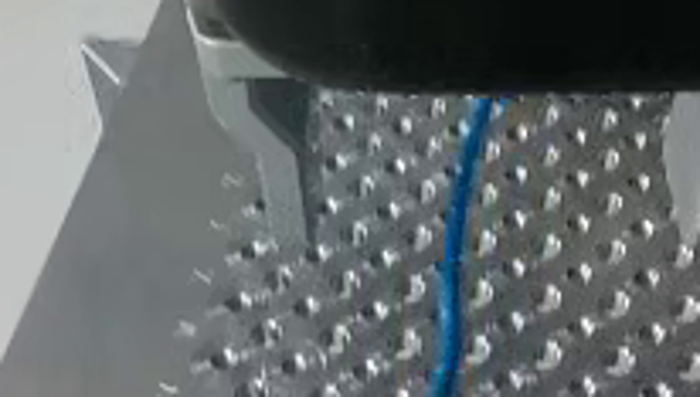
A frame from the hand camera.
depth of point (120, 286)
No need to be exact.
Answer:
315 mm
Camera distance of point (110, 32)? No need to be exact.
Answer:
1523 mm
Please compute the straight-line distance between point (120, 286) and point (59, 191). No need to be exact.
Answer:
1044 mm
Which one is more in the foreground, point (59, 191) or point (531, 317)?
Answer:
Point (531, 317)
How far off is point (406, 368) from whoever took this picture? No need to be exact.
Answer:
290 mm
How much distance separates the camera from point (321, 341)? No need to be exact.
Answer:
298 mm
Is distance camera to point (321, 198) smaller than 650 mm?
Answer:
Yes
